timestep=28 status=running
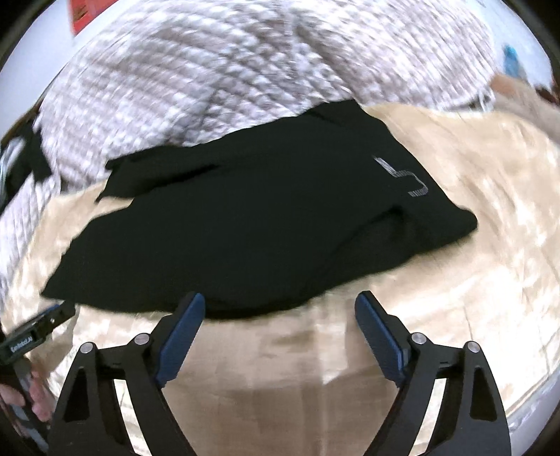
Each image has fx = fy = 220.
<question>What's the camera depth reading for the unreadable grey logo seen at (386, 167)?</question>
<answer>Approx. 8.2 in.</answer>
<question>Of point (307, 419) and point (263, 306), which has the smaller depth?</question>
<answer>Point (307, 419).</answer>
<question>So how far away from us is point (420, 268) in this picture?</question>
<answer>Approx. 5.2 in.</answer>
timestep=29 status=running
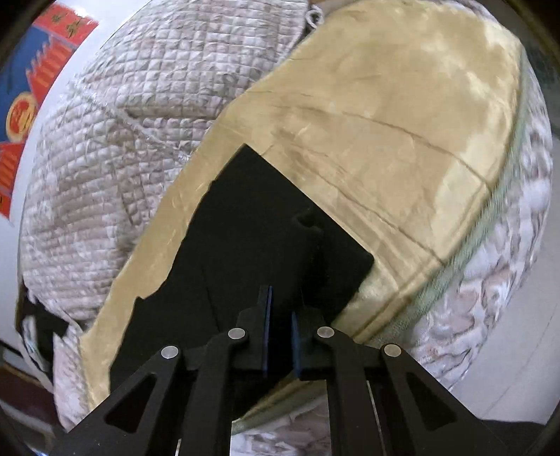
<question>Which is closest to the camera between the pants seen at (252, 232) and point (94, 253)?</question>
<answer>The pants seen at (252, 232).</answer>
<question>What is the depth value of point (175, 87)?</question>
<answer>Approx. 15.1 in.</answer>
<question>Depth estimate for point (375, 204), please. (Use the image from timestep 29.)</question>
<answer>Approx. 5.0 in.</answer>
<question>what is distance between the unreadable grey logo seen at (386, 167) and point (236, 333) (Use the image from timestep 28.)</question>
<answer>Approx. 8.4 in.</answer>
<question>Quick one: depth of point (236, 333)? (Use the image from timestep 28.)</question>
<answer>Approx. 5.3 in.</answer>
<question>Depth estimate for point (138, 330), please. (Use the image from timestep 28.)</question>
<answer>Approx. 5.7 in.</answer>
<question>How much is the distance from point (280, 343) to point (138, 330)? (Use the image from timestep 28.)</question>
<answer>Approx. 5.0 in.</answer>
